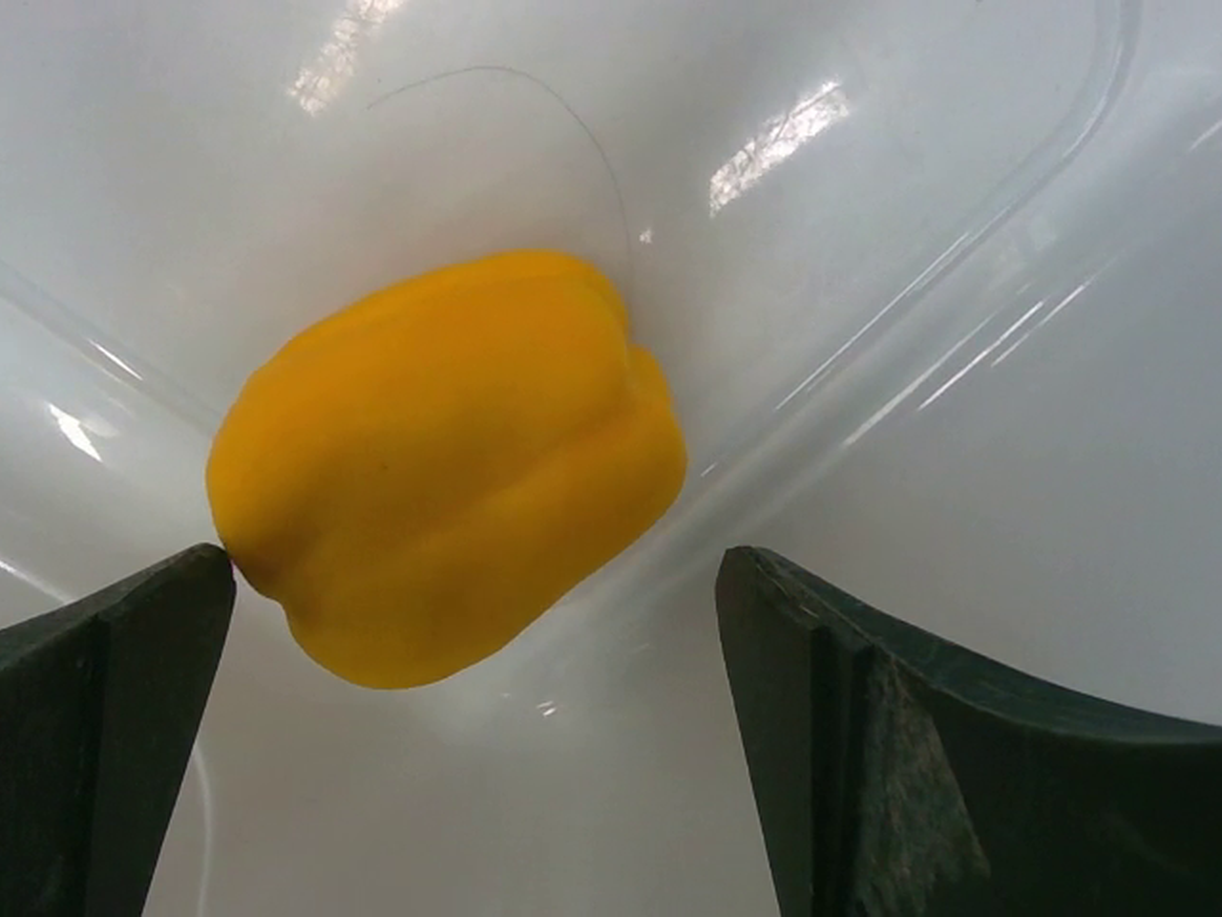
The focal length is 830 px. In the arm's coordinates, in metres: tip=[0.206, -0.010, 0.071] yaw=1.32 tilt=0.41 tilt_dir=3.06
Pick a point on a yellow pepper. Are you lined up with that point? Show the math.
Yellow pepper: at (447, 459)
Going straight down, the gripper lands at: (472, 562)
Error right in the picture ≈ -0.003 m
Error up in the picture ≈ 0.021 m
Picture right, in the arm's axes = (cos(yaw), sin(yaw)) = (cos(1.32), sin(1.32)) = (0.248, 0.969)
Picture up, in the arm's axes = (-sin(yaw), cos(yaw)) = (-0.969, 0.248)
Move = error right × picture right + error up × picture up = -0.003 × (0.248, 0.969) + 0.021 × (-0.969, 0.248) = (-0.021, 0.002) m
New position = tip + move = (0.206, -0.010) + (-0.021, 0.002) = (0.185, -0.008) m
Length of the move = √((-0.021)² + 0.002²) = 0.021 m
Lined up (within 0.02 m)? 0.021 ≥ 0.02, so no
